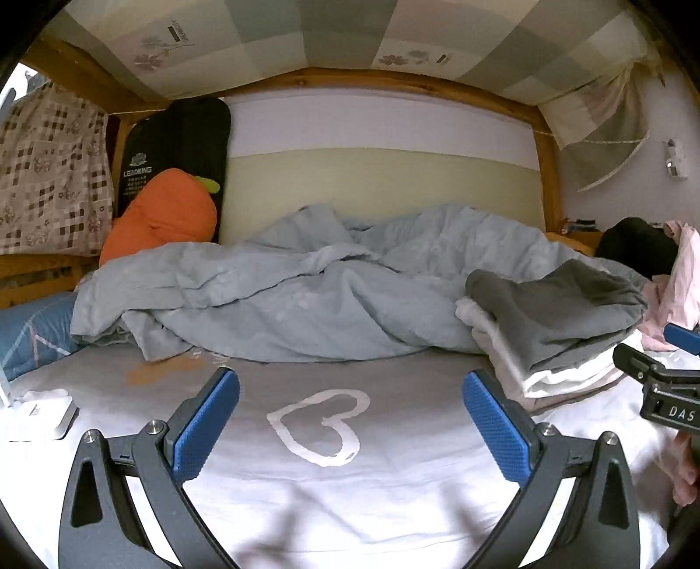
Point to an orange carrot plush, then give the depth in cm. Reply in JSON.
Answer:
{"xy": [161, 218], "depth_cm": 69.1}

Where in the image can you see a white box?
(39, 414)

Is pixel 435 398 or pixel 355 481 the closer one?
pixel 355 481

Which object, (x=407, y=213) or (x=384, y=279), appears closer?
(x=384, y=279)

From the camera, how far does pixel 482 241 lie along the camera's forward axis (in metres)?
0.678

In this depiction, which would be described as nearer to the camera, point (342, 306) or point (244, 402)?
point (244, 402)

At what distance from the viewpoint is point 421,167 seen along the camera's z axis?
0.956 m

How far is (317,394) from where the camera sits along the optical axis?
33.3cm

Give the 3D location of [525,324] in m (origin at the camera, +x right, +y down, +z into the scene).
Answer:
(0.194, 0.035, 0.250)

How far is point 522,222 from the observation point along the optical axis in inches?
41.01

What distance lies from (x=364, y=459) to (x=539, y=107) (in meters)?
1.553

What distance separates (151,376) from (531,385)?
50.2 centimetres

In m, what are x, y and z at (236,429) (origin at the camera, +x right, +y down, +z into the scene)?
(-0.121, 0.147, 0.246)

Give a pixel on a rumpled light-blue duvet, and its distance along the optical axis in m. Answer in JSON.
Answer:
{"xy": [306, 293], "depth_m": 0.478}

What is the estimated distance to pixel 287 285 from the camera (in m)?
0.506

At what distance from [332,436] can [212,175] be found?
96.9 centimetres

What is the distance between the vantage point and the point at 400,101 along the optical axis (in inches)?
35.47

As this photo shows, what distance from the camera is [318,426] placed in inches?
10.35

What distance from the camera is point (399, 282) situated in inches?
18.04

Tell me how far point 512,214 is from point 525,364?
42.22 inches
